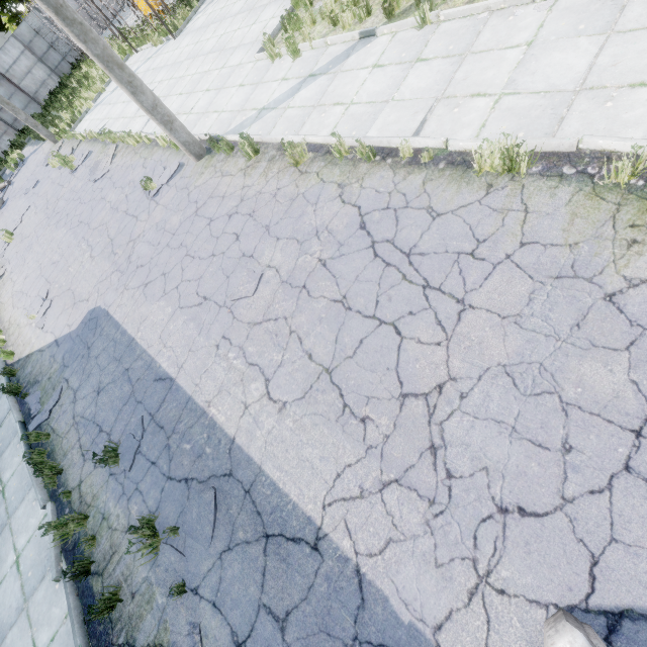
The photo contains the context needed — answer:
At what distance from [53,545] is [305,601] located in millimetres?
4980

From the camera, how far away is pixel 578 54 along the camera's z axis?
455 cm

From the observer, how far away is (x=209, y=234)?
7.35m

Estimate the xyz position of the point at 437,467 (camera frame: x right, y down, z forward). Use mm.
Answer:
(1204, 1526, 3426)

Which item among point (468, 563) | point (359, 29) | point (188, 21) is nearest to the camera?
point (468, 563)

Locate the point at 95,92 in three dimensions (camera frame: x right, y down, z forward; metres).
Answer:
(-13.86, -14.05, 19.67)

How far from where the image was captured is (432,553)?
10.4 ft

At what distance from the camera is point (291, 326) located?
202 inches

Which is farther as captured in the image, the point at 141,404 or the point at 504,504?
the point at 141,404

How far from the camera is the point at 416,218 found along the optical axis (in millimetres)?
4805

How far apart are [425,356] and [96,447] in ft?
21.1

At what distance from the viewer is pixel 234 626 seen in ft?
12.4

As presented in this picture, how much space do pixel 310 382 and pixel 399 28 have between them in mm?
7673

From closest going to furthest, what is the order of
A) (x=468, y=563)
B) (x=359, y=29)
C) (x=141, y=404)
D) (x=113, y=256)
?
(x=468, y=563) < (x=141, y=404) < (x=359, y=29) < (x=113, y=256)

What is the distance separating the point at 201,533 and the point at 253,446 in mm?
1321

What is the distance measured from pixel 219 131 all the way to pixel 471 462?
10094 mm

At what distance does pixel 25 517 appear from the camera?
6.49 metres

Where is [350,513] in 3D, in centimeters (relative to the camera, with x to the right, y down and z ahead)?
(30, 214, 366)

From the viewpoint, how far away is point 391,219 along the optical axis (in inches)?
197

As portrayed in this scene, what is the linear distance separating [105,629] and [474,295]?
6825 mm

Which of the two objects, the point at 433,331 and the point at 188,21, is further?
the point at 188,21

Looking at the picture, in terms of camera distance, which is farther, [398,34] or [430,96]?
[398,34]

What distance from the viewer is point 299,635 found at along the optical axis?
342 cm
